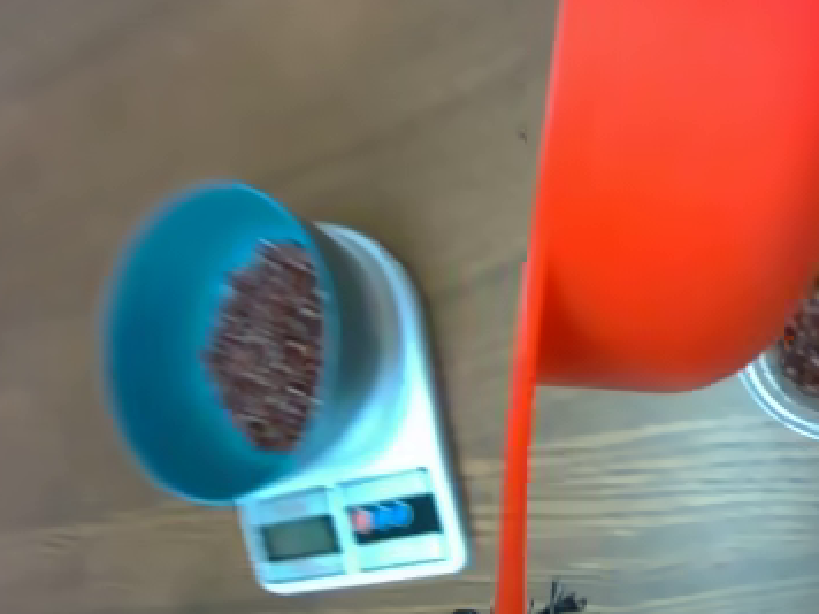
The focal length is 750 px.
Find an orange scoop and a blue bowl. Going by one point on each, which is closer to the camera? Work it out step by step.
Orange scoop: pixel (714, 58), depth ~ 9.2 cm
Blue bowl: pixel (201, 233), depth ~ 42.4 cm
Depths: 9.2 < 42.4
Closer to the camera: orange scoop
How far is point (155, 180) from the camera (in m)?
0.559
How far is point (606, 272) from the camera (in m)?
0.100
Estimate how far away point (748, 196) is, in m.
0.097
